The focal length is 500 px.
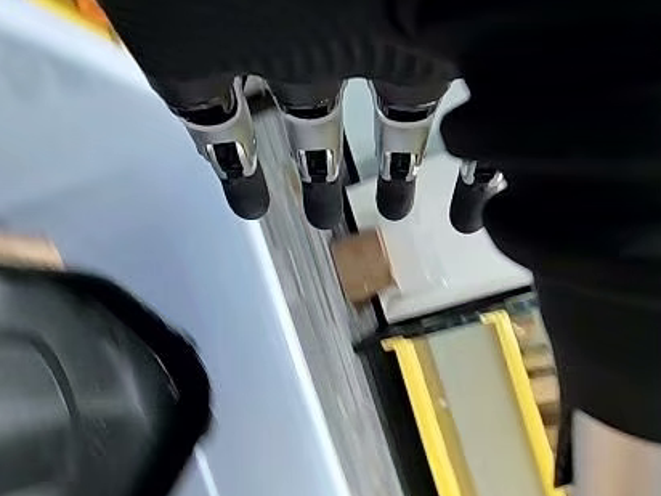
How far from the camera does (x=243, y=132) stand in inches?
5.95

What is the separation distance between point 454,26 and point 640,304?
0.036 m

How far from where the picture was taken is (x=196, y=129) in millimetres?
142

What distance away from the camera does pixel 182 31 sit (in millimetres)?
82

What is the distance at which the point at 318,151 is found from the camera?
16.8cm

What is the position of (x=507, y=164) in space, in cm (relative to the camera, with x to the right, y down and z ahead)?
(2.1, -1.0, 6.1)

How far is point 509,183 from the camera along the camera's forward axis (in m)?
0.065

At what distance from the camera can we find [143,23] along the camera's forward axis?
3.26 inches

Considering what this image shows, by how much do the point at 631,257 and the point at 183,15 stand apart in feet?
0.221

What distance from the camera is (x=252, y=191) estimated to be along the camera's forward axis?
0.173 m

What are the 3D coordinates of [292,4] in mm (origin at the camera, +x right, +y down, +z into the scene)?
(-5, -30, 70)

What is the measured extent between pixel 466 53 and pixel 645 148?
0.022 metres

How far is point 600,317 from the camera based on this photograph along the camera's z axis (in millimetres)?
58

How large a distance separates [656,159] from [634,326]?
0.019m

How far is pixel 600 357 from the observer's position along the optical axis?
2.35 inches

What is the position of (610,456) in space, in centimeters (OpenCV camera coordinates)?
(3.8, 2.8, 6.3)
